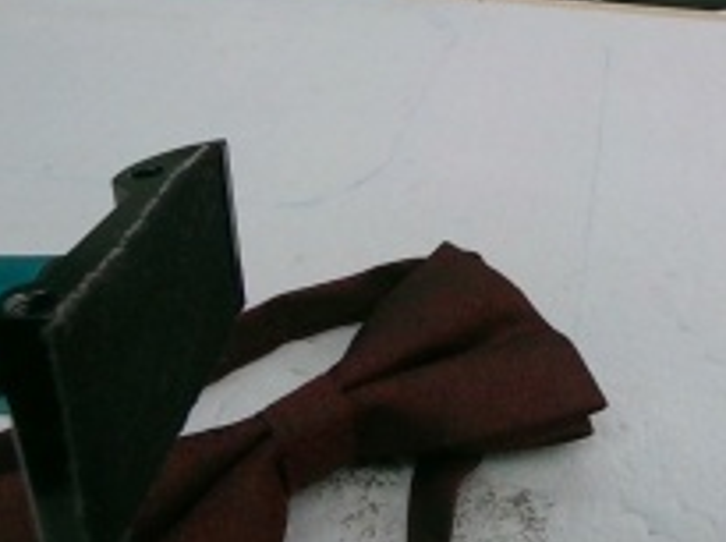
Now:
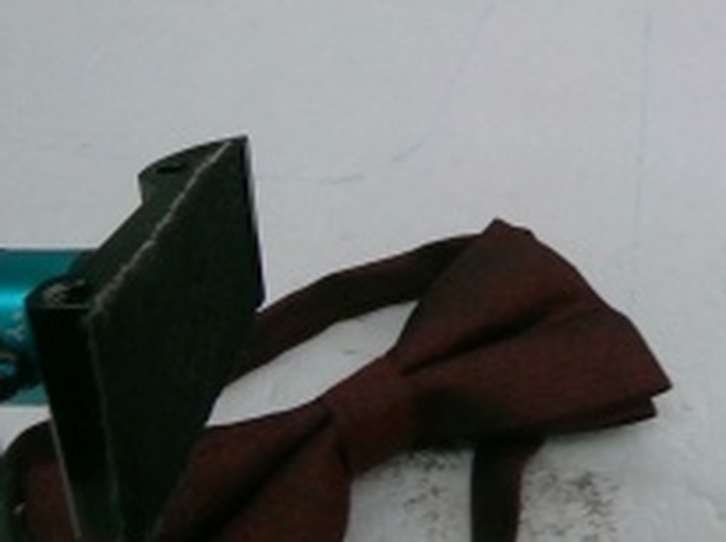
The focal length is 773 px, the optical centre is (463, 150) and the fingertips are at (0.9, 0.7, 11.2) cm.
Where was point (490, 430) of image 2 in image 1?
[428, 447]
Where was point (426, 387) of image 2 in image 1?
[366, 405]
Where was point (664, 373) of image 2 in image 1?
[600, 393]
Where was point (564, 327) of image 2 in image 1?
[506, 348]
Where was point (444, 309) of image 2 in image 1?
[388, 329]
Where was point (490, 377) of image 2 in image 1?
[430, 395]
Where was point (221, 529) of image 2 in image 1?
out of view
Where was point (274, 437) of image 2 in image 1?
[213, 451]
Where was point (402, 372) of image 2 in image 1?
[342, 389]
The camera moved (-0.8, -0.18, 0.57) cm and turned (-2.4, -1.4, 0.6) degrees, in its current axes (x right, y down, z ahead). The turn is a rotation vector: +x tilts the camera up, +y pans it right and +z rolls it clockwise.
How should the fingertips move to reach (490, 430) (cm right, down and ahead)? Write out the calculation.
In image 1: (428, 447)
Lens distortion: small
Without the rotation = (428, 447) rotated by (2.4, 1.4, -0.6) degrees = (450, 410)
Parallax in x = 450 - 490 = -40 px
Pixels from centre = 450 - 463 = -13 px
Depth = (focal length * move right - pixels from centre * move ahead) / parallax = (773 * (-0.8) - (-13) * 0.57) / (-40) = (-618.4 - (-7.41)) / (-40) = -610.99 / (-40) = 15.3 cm
Right of the camera = (x - centre x) * depth / focal length = (490 - 463) * 15.3 / 773 = 0.5 cm
Down from the camera = (y - centre y) * depth / focal length = (430 - 150) * 15.3 / 773 = 5.5 cm
Offset = (right, down, depth) - fingertips = (0.5, 5.5, 15.3) - (0.9, 0.7, 11.2) = (-0.4, 4.8, 4.1) cm
Between the fingers? no
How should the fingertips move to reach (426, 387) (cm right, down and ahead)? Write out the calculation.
In image 1: (366, 405)
Lens distortion: small
Without the rotation = (366, 405) rotated by (2.4, 1.4, -0.6) degrees = (389, 370)
Parallax in x = 389 - 426 = -37 px
Pixels from centre = 389 - 463 = -74 px
Depth = (focal length * move right - pixels from centre * move ahead) / parallax = (773 * (-0.8) - (-74) * 0.57) / (-37) = (-618.4 - (-42.18)) / (-37) = -576.22 / (-37) = 15.6 cm
Right of the camera = (x - centre x) * depth / focal length = (426 - 463) * 15.6 / 773 = -0.7 cm
Down from the camera = (y - centre y) * depth / focal length = (387 - 150) * 15.6 / 773 = 4.8 cm
Offset = (right, down, depth) - fingertips = (-0.7, 4.8, 15.6) - (0.9, 0.7, 11.2) = (-1.6, 4.1, 4.4) cm
Between the fingers? no
